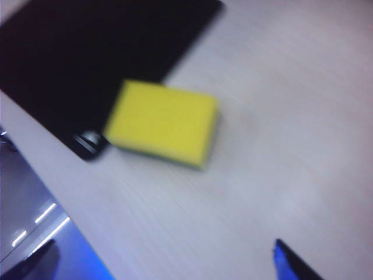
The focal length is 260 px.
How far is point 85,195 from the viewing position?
0.276 meters

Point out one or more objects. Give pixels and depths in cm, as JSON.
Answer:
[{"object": "yellow block", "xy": [163, 122], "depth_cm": 25.7}]

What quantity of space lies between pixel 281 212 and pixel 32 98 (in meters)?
0.330

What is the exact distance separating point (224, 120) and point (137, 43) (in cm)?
16.8

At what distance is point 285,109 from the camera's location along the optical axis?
10.79 inches

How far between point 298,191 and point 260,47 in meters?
0.175

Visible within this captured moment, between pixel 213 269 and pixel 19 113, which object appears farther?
pixel 19 113

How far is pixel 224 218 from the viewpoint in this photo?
9.43 inches

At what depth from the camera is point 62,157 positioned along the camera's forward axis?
30.3cm

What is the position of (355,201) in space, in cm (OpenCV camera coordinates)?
(14.0, 5.3, 22.4)

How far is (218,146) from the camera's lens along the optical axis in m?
0.271

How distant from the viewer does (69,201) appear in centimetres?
27.7

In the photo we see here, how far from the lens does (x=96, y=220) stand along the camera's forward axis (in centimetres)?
26.2

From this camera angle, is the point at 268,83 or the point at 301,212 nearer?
the point at 301,212

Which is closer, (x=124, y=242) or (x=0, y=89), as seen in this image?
(x=124, y=242)

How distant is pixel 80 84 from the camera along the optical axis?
1.126ft

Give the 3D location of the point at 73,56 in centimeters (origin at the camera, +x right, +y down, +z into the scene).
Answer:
(-16.1, -11.4, 36.9)

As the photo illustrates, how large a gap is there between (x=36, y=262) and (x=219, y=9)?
0.352m
